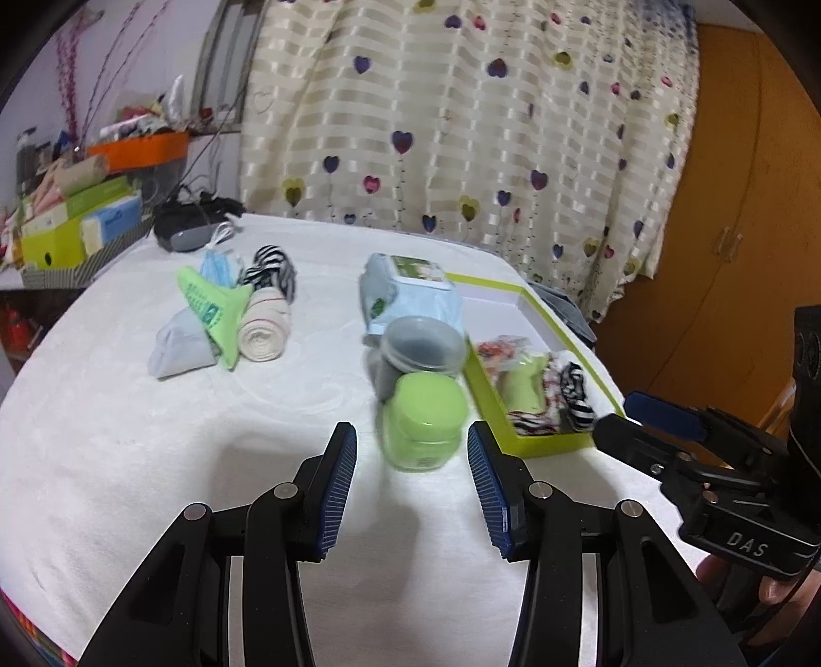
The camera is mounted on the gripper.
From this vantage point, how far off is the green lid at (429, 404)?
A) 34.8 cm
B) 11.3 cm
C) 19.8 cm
C
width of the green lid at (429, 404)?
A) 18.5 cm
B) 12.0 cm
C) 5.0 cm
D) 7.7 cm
C
